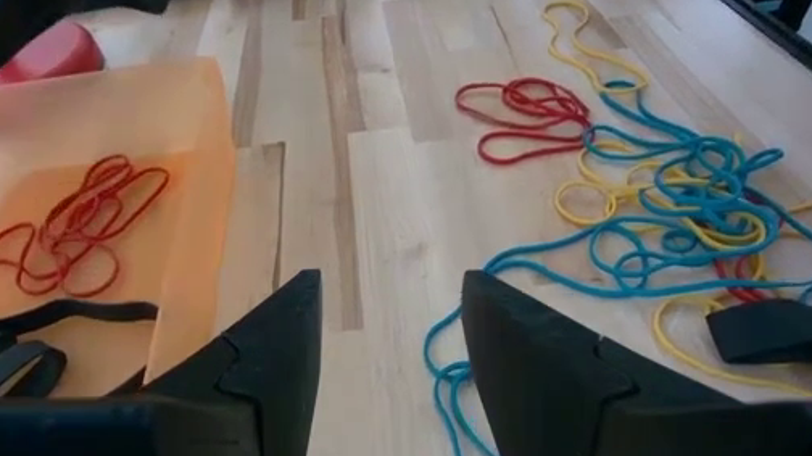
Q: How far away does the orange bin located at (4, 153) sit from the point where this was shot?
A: I'd say 36.6 centimeters.
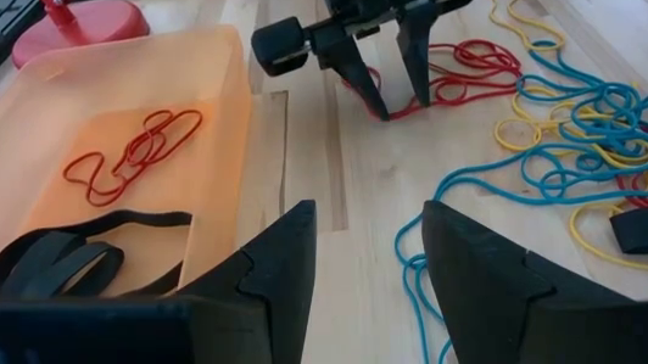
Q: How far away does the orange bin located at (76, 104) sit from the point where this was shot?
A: I'd say 36.5 centimeters.
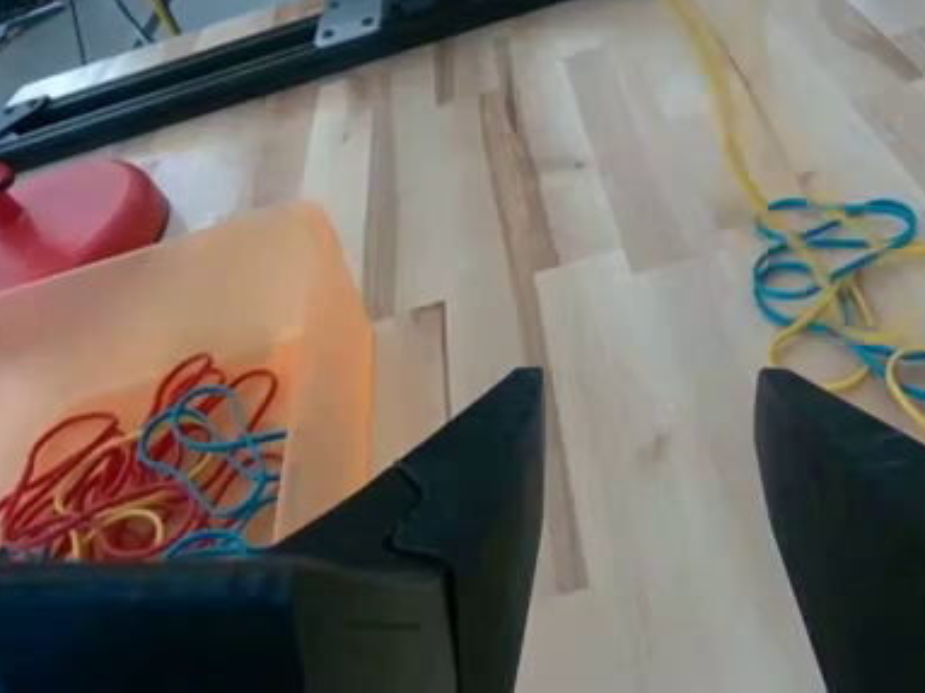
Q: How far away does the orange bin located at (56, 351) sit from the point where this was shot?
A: I'd say 36.3 centimeters.
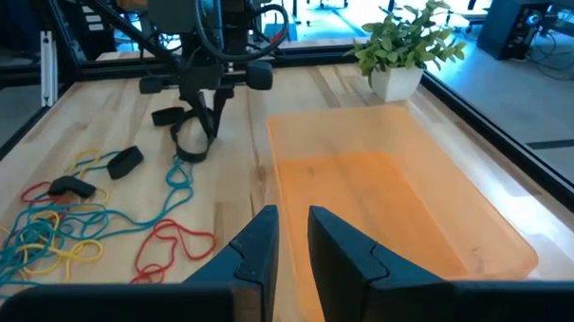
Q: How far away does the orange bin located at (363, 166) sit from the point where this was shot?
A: I'd say 42.2 centimeters.
